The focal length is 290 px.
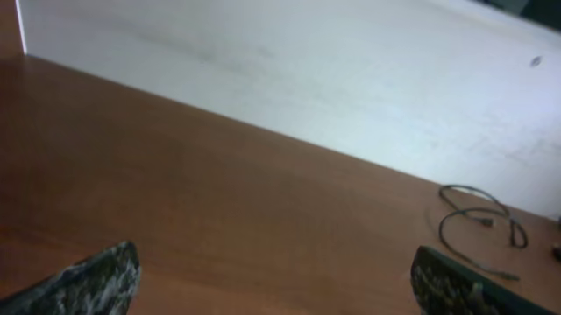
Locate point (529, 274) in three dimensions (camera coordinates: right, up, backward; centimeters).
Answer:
(48.8, -22.8, -55.3)

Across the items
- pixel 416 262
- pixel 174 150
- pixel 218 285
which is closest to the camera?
pixel 416 262

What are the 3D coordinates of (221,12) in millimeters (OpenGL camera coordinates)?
(-118, 286, -554)

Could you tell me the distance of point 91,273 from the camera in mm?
70

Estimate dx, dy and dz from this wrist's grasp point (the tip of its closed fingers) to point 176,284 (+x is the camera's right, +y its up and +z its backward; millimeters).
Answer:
(-118, -110, -227)

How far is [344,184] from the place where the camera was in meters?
0.60

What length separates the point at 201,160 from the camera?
513mm

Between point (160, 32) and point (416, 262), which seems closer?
point (416, 262)

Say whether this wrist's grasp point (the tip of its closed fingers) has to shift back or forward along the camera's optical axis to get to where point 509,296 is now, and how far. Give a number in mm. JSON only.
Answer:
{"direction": "back", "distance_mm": 32}

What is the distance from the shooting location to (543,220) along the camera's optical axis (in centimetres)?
77.5

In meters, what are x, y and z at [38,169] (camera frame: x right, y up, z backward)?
(-0.333, -0.015, -0.386)

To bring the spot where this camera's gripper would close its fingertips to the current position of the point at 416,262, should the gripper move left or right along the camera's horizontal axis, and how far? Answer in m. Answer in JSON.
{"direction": "right", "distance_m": 0.046}

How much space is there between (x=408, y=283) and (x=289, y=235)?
7.80 inches

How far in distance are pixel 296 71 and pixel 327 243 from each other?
1.187 ft

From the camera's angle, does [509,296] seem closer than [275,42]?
Yes

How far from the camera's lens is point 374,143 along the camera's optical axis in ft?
2.28

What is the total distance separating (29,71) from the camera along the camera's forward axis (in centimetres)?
56.6

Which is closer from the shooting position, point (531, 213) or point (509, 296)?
point (509, 296)

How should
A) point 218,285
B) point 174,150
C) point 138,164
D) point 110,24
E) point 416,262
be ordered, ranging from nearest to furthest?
point 416,262 < point 218,285 < point 138,164 < point 174,150 < point 110,24

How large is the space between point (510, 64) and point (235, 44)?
566mm

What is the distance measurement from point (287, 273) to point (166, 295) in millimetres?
151

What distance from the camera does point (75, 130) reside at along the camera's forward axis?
47.0 centimetres

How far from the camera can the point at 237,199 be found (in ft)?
1.52

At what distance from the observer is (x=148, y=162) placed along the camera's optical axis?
46.7cm

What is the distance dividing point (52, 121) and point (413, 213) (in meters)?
0.69

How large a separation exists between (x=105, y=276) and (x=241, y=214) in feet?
1.21

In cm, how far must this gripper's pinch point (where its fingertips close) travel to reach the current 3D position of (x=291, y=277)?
30.8
